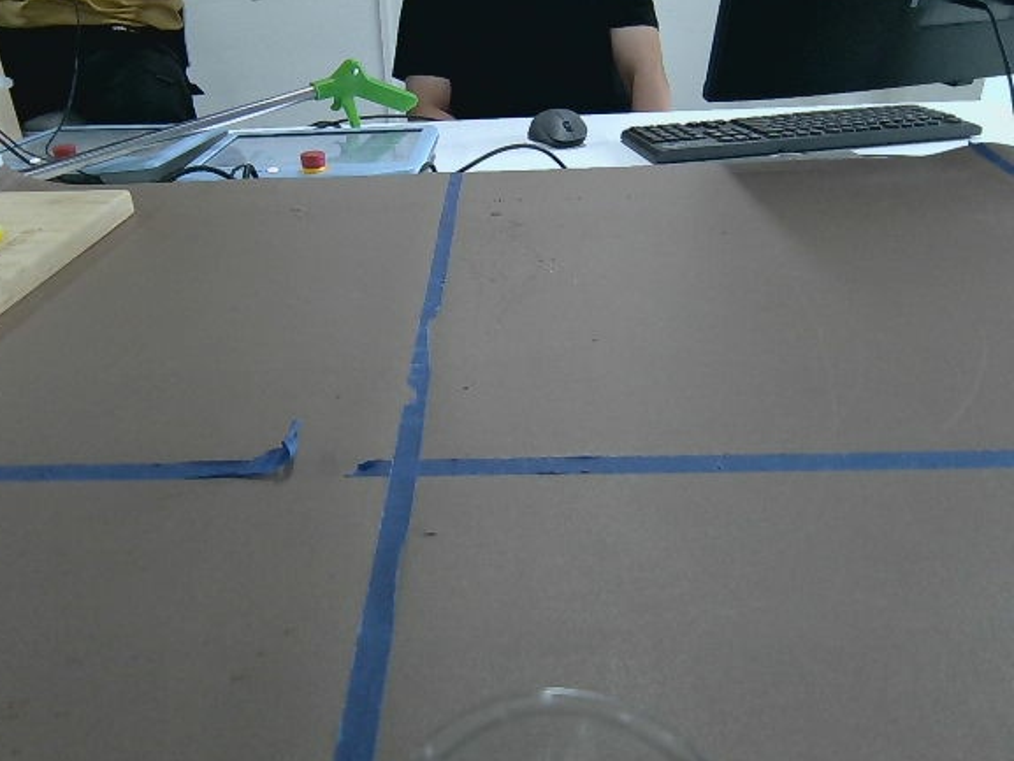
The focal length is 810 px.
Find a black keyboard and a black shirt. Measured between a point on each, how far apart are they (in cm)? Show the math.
Black keyboard: pixel (895, 123), depth ≈ 107.7 cm
Black shirt: pixel (512, 27), depth ≈ 151.2 cm
Offset in the image plane ≈ 56.9 cm
Depth offset = 151.2 - 107.7 = 43.5 cm
Distance = √(offset in the image plane² + depth offset²) = √(56.9² + 43.5²) = 71.6 cm
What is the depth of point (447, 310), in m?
0.424
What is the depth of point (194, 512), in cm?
28.5
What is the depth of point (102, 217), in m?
0.547
